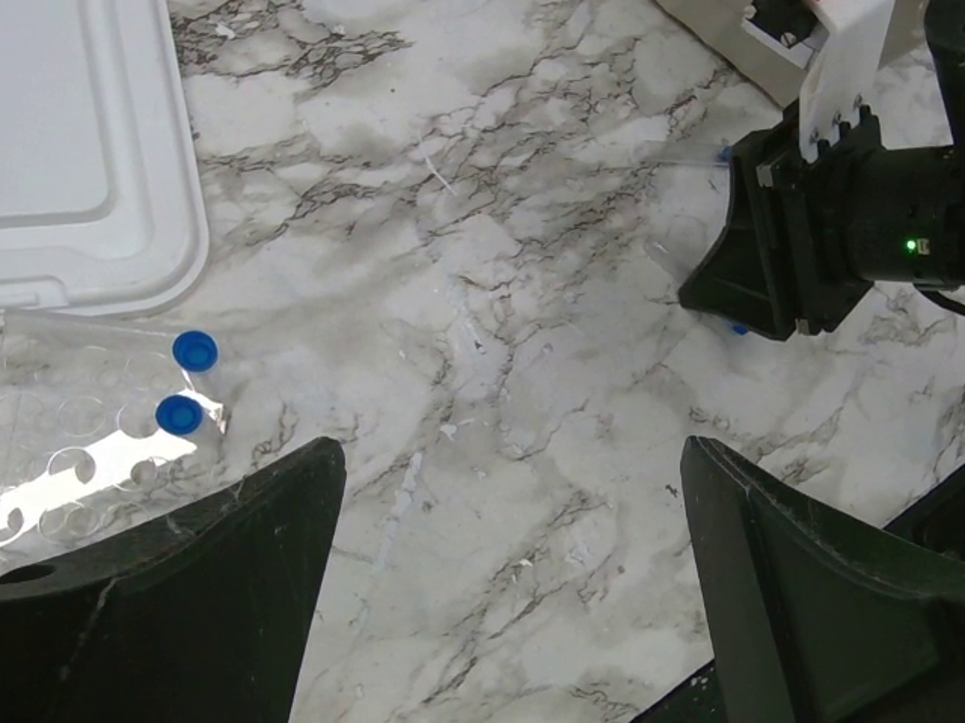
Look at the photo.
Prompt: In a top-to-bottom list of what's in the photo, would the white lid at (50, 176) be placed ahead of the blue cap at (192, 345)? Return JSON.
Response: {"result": "yes"}

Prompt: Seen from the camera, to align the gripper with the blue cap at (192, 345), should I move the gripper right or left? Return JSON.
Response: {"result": "left"}

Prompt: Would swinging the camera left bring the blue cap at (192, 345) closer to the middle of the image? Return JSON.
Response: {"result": "yes"}

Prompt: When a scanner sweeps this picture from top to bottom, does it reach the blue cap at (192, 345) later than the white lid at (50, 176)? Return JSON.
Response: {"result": "yes"}

